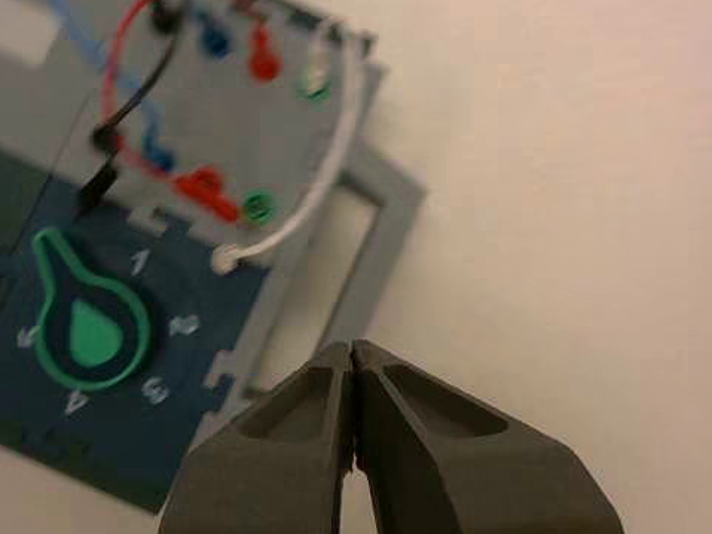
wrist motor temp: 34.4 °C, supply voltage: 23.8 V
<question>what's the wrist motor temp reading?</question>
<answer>34.4 °C</answer>
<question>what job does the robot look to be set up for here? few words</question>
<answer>working on a board with cables and a dial</answer>
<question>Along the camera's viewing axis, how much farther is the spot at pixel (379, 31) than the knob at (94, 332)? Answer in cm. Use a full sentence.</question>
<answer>The camera's distance to the spot at pixel (379, 31) is greater than its distance to the knob at (94, 332) by 12.3 cm.</answer>
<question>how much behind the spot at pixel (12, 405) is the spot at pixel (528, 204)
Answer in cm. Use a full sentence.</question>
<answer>The offset in depth of the spot at pixel (528, 204) relative to the spot at pixel (12, 405) is 10.9 cm.</answer>
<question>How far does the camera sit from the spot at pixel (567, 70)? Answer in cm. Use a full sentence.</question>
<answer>The distance between the lens and the spot at pixel (567, 70) is 36.1 cm.</answer>
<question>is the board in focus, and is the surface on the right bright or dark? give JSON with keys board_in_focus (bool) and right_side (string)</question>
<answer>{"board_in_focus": false, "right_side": "bright"}</answer>
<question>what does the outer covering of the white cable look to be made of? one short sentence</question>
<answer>It looks like flexible plastic or rubber.</answer>
